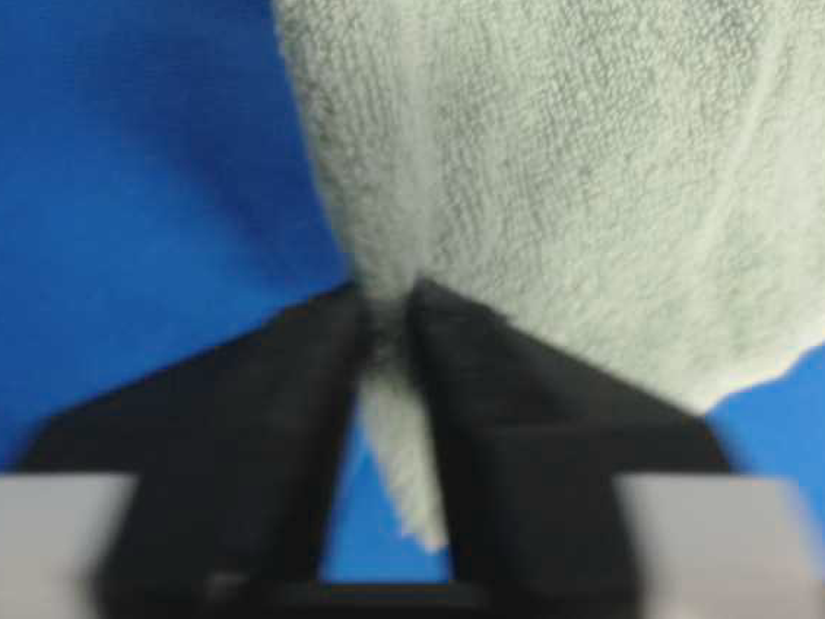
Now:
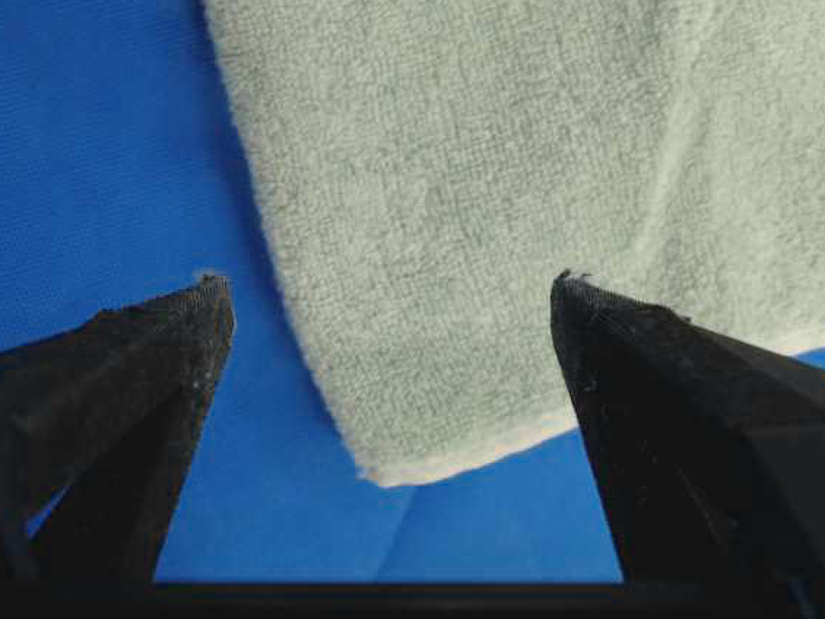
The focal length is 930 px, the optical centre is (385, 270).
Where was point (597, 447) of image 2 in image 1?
on the gripper
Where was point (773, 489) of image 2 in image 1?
on the gripper
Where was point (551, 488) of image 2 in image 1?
hidden
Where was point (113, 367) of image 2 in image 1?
on the gripper
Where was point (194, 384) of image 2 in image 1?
on the gripper
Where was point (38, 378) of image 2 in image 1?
on the gripper
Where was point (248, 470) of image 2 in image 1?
hidden
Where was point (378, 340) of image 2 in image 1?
hidden
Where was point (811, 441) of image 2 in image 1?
on the gripper
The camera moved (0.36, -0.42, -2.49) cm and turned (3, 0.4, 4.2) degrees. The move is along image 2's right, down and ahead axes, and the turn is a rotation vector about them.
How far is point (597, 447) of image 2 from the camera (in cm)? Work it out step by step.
In image 1: it moves with the camera, so can't triangulate
Depth by eye ≈ 14.0 cm
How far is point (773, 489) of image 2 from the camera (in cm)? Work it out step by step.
In image 1: it moves with the camera, so can't triangulate
Depth by eye ≈ 8.7 cm
